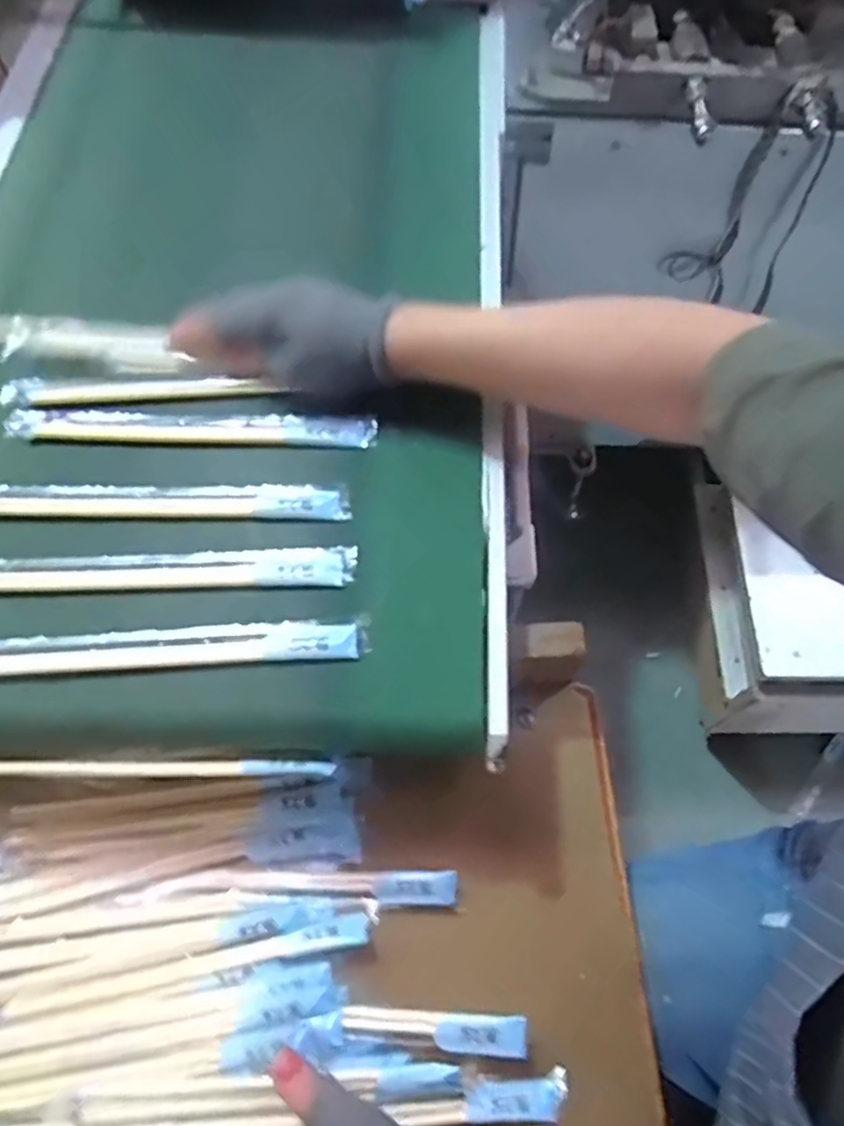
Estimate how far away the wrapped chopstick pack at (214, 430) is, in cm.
44.2
